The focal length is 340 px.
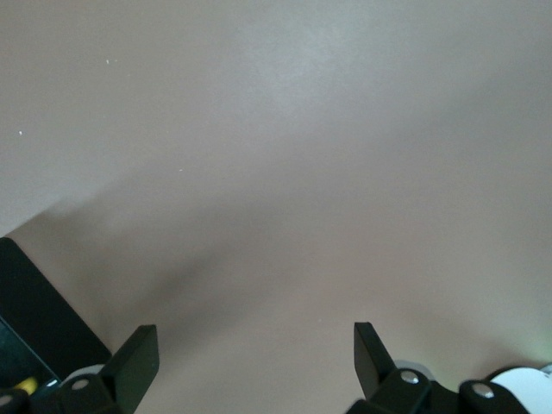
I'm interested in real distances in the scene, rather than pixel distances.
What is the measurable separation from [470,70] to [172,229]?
442 millimetres

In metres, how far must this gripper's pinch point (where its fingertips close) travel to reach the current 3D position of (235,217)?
0.29

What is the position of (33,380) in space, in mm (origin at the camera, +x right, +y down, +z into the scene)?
(-324, 228, 438)

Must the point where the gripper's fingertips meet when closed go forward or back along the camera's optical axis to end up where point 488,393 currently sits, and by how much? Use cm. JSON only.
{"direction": "back", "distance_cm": 7.1}

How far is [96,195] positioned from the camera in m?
0.42

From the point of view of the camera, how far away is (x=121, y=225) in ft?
1.42

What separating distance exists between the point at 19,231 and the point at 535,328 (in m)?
0.75

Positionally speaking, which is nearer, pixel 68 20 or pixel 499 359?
pixel 68 20

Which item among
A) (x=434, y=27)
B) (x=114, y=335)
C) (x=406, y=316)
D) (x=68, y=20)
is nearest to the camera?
(x=68, y=20)

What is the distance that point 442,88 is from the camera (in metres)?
0.43

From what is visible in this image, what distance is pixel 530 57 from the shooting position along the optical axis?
1.426 feet

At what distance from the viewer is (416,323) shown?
0.49 metres

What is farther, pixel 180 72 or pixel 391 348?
pixel 391 348

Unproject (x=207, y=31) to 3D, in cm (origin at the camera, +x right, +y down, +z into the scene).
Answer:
(-8.5, -21.3, 39.9)

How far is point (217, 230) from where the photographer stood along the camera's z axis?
0.45 m

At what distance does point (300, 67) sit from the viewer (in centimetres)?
41.5

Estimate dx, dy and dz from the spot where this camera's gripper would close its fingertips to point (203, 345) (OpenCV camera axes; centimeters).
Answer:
(-9.5, 13.6, 31.0)

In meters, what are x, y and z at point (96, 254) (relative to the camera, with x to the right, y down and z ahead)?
(-0.240, 0.060, 0.437)

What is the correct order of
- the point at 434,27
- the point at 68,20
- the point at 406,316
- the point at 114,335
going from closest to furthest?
the point at 68,20, the point at 434,27, the point at 114,335, the point at 406,316

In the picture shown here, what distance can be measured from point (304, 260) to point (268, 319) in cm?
10.1

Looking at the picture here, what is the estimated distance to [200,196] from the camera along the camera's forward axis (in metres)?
0.43

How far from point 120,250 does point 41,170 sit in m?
0.14

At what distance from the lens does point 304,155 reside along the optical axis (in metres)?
0.44

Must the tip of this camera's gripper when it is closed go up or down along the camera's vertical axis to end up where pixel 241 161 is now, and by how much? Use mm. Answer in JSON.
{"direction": "up", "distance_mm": 120}

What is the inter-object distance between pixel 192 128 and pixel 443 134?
13.01 inches

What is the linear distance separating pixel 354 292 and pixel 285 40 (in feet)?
1.14
